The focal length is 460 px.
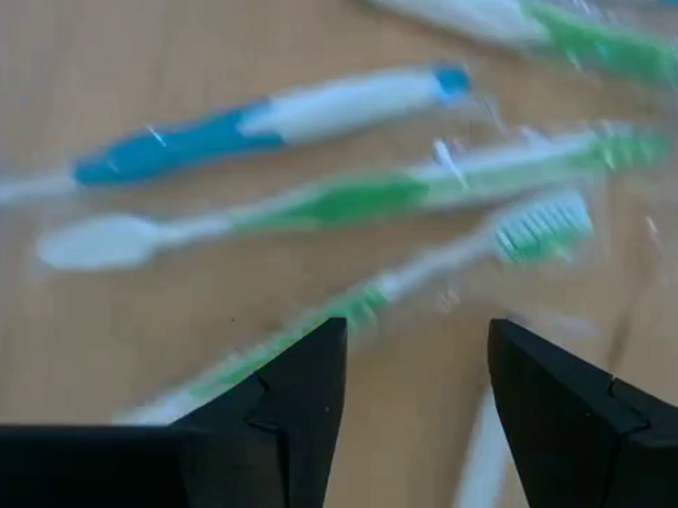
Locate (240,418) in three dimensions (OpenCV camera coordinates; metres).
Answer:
(-0.013, 0.022, 0.061)

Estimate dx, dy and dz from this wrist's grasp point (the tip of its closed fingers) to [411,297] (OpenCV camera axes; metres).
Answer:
(0.003, -0.007, 0.028)

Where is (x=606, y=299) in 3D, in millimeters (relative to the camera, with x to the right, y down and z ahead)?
(84, 14, 136)

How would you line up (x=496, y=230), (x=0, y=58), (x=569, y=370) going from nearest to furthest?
(x=569, y=370), (x=496, y=230), (x=0, y=58)

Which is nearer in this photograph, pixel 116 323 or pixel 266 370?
pixel 266 370

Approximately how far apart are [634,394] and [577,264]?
7.9cm

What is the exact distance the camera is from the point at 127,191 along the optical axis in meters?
0.140

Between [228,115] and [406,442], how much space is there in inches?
4.39

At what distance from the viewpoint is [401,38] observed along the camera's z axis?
0.470 feet

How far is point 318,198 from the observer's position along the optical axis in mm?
130

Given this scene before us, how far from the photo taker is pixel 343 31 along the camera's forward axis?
0.474 feet

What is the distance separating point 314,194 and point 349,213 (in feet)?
0.038

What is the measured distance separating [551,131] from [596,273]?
1.82 inches

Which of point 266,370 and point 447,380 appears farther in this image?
point 447,380

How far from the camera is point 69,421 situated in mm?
143

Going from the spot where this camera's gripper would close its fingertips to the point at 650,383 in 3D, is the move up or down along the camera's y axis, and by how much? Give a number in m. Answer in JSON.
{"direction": "down", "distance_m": 0.020}

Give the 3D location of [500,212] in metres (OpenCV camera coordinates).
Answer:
(0.048, -0.012, 0.133)

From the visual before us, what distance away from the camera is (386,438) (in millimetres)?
139

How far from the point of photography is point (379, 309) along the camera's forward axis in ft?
0.447

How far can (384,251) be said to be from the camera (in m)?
0.139

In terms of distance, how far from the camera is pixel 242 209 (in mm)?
130

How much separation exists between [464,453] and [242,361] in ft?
0.240

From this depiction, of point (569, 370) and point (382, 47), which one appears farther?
point (382, 47)

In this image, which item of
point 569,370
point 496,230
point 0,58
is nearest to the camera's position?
point 569,370

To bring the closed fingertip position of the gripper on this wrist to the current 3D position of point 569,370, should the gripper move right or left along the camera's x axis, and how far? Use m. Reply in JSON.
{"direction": "right", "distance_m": 0.021}

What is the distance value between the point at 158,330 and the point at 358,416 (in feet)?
0.217

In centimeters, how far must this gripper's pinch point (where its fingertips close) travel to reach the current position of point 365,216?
4.2
